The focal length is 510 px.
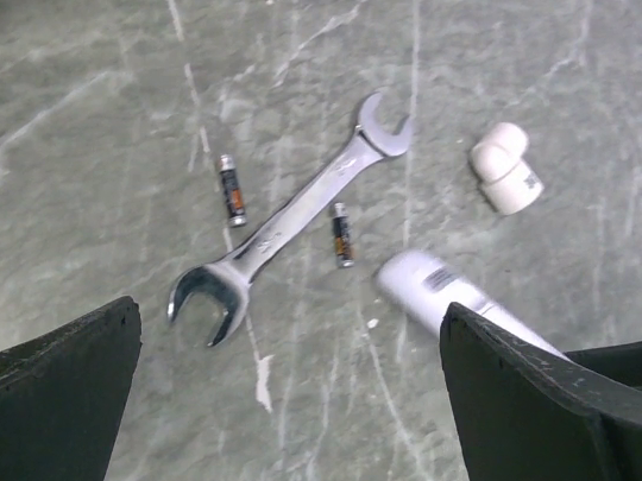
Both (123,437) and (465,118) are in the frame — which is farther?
(465,118)

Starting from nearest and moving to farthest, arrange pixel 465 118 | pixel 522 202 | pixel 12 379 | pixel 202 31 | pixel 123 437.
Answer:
pixel 12 379, pixel 123 437, pixel 202 31, pixel 522 202, pixel 465 118

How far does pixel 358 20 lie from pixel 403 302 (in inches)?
8.31

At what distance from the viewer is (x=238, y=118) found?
319 millimetres

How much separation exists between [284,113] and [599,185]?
0.336m

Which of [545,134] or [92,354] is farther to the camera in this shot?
[545,134]

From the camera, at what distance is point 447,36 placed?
1.416 feet

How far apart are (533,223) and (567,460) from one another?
0.392 metres

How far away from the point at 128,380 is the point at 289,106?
0.786 feet

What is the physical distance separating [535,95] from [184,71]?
1.075 feet

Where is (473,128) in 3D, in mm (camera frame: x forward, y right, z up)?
(424, 125, 91)

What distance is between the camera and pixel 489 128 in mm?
434

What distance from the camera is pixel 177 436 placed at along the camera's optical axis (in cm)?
26.5

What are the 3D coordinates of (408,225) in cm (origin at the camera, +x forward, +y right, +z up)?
(37.0, 6.3, 1.1)

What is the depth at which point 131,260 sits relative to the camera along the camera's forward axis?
0.271 meters

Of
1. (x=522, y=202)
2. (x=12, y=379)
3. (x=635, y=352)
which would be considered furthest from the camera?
(x=522, y=202)

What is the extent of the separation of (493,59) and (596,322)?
0.249 m

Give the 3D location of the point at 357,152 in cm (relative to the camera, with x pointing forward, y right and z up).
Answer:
(35.2, 2.5, 6.0)

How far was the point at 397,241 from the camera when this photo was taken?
0.362 metres

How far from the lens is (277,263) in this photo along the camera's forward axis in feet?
1.029

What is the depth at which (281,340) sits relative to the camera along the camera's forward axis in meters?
0.305

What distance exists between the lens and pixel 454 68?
1.405ft

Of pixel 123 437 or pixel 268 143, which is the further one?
pixel 268 143
